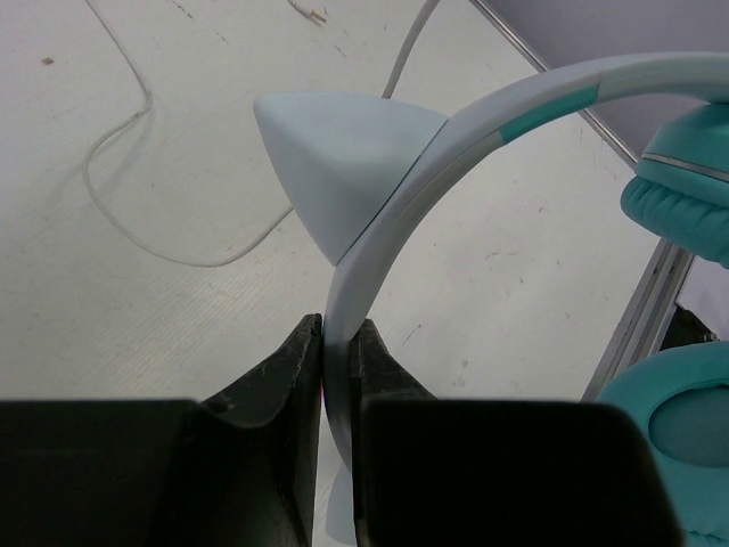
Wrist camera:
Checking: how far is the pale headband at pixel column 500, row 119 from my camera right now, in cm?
About 10 centimeters
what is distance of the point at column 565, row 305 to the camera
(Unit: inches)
About 16 inches
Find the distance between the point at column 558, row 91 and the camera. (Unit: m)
About 0.10 meters
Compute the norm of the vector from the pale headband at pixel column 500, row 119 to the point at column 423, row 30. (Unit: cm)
About 41 centimeters
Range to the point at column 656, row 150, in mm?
About 119 millimeters
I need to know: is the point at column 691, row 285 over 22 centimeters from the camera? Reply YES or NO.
YES
